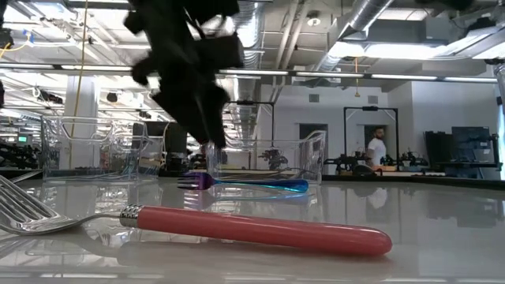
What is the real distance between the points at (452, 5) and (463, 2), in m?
0.01
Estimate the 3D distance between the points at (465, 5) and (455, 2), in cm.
1.1
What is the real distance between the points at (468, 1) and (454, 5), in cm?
1.5
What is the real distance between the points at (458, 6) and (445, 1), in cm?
1.6
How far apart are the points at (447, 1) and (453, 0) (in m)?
0.005
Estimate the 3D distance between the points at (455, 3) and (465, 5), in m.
0.01
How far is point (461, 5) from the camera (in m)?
0.30
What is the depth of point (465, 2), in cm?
29.6
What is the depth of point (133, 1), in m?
0.36
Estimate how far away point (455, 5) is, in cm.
30.6
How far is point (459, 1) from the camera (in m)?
0.30
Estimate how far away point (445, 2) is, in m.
0.31
